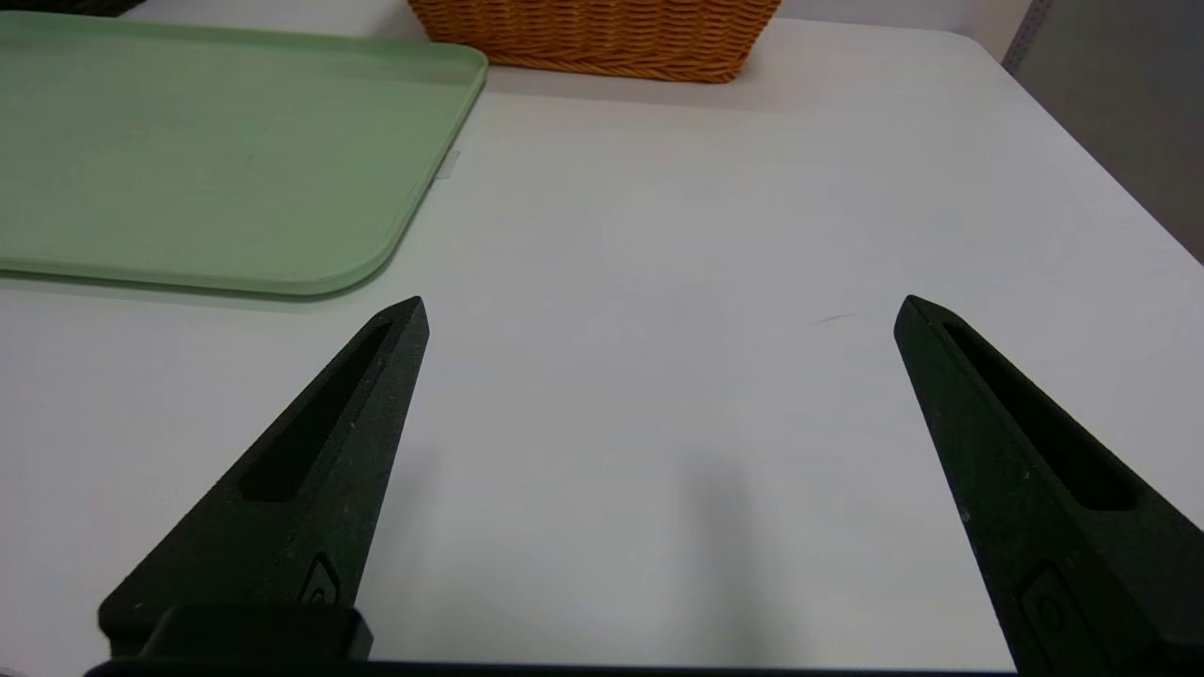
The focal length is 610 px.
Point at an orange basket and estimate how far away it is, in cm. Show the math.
Pixel: (637, 39)
Edge pixels: (439, 41), (754, 41)
Size in pixels = 754 - 439 = 315 px
Real size ~ 22.1 cm
Distance from the camera = focal length * real size / size in pixels = 610 * 22.1 / 315 = 42.8 cm
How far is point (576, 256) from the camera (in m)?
0.286
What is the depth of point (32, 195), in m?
0.295
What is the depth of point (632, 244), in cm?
29.6
